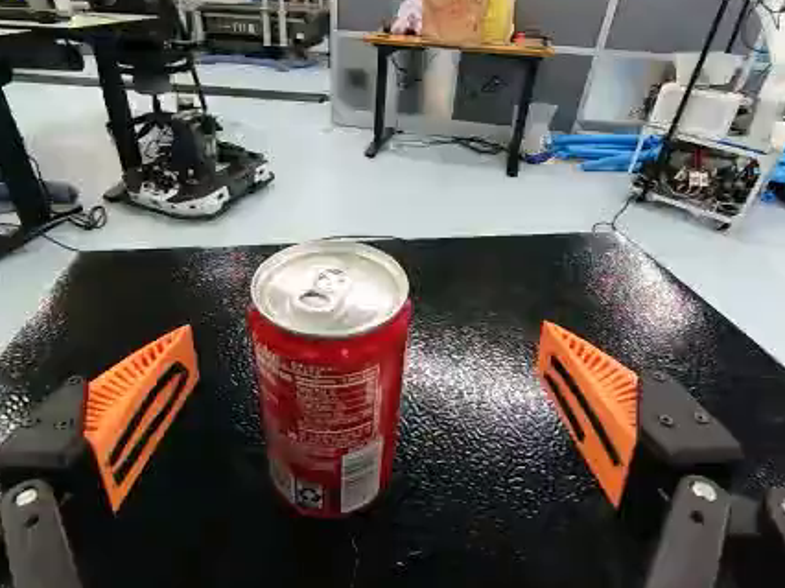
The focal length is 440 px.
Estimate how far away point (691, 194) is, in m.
2.261
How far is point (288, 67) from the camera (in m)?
5.196
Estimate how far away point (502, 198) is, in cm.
240.8
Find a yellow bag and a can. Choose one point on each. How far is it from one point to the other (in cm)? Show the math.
Yellow bag: at (500, 10), depth ≈ 227.3 cm
Can: at (332, 399), depth ≈ 14.4 cm
Difference across the image ≈ 145.0 cm
Depth difference = 227.3 - 14.4 = 212.9 cm
Distance = √(difference across the image² + depth difference²) = √(145.0² + 212.9²) = 257.6 cm
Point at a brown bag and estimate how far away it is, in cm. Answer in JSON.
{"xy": [454, 10], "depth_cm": 225.1}
